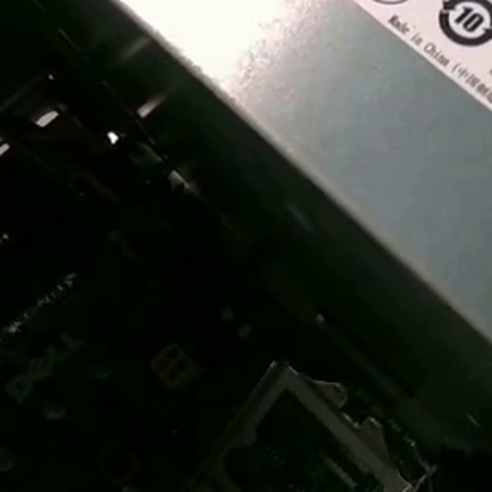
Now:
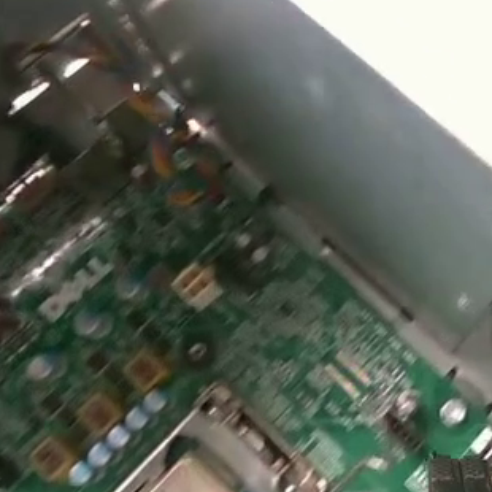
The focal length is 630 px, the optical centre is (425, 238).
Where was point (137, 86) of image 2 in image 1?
[113, 135]
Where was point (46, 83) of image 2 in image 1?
[6, 145]
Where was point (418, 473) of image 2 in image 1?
out of view
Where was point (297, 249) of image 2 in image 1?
[288, 318]
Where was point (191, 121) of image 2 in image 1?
[173, 172]
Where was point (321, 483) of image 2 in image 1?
out of view
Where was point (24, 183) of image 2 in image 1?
out of view
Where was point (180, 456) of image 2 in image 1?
out of view
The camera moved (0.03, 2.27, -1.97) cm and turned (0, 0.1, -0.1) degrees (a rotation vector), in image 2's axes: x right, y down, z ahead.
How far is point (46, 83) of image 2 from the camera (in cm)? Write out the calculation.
Same point in image 1: (6, 145)
Lens distortion: too large to triangulate
Depth ≈ 19.6 cm
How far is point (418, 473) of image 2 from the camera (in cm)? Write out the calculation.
Same point in image 1: out of view, so can't triangulate
Depth ≈ 20.0 cm
